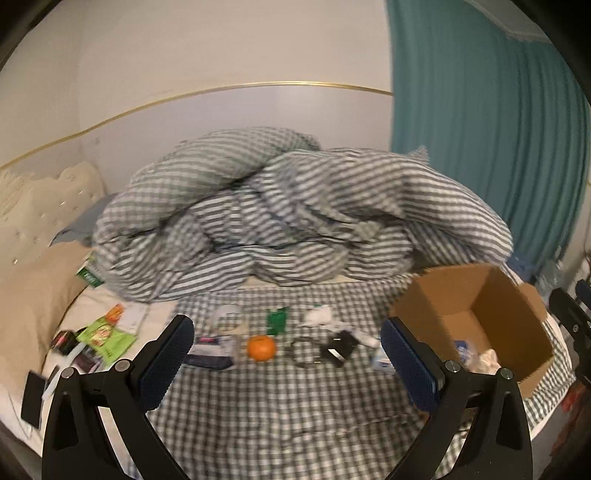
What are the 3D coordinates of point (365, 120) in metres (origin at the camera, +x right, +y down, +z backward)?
(0.469, -0.788, -1.139)

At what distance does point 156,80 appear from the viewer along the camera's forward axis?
34.28 inches

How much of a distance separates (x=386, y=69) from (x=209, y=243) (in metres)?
1.388

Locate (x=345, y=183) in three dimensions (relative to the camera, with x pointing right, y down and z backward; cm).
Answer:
(12.5, -14.7, -45.8)

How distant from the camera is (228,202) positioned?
536 mm

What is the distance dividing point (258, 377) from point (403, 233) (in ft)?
1.546

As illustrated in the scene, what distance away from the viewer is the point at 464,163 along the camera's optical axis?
1.358 m

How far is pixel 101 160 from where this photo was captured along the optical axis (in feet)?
3.524

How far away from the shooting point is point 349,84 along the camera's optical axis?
1.006 m

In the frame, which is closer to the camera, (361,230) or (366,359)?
(366,359)

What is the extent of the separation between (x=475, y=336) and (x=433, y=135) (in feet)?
4.858

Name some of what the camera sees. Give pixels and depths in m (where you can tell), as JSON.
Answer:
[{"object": "black clip", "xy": [338, 346], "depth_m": 0.394}, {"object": "green packet", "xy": [276, 321], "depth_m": 0.455}, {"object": "heaped duvet", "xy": [295, 213], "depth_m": 0.493}, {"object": "pillow", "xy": [32, 295]}, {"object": "box", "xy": [491, 295]}, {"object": "checked sheet", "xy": [280, 407], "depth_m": 0.325}]

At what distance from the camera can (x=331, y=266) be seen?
568 millimetres

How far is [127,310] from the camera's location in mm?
477

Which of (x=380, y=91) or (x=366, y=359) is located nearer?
(x=366, y=359)

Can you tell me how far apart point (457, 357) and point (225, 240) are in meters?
0.552

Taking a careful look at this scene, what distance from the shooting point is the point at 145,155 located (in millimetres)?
1130

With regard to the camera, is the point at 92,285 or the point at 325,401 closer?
the point at 325,401
